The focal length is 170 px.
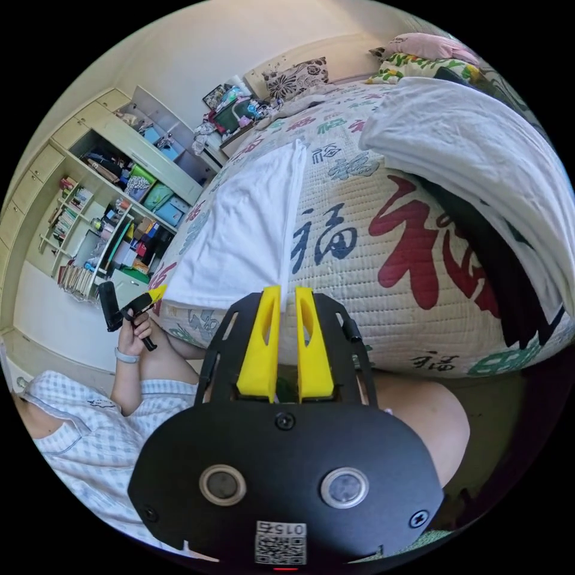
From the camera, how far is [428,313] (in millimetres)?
123

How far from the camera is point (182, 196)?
1.988 meters

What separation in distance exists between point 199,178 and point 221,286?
3.314 meters

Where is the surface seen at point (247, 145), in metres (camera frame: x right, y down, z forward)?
(-0.233, -0.839, 0.736)

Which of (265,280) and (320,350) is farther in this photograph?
(265,280)

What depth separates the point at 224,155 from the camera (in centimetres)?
159.0

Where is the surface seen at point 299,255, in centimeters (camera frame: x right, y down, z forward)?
(1.4, -4.8, 21.6)

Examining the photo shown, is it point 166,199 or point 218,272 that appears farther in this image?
point 166,199

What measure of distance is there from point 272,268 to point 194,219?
555 millimetres

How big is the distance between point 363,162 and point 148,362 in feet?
2.527

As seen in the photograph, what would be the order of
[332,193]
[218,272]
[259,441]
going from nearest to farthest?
[259,441], [332,193], [218,272]

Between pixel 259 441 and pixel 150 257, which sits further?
pixel 150 257

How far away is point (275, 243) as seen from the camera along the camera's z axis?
0.803 feet

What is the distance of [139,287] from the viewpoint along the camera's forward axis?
161.0cm

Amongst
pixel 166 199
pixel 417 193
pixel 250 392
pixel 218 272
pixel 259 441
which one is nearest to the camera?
pixel 259 441

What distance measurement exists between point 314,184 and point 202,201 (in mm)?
622

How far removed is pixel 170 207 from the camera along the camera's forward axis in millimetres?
1955

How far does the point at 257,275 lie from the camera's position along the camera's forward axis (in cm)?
23.5

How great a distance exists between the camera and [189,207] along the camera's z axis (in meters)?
2.191

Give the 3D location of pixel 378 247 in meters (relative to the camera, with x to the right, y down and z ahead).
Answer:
(0.096, -0.048, 0.160)

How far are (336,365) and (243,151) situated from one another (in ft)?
3.456

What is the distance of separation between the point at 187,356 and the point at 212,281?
1.527 feet

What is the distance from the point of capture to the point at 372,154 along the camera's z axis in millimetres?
215
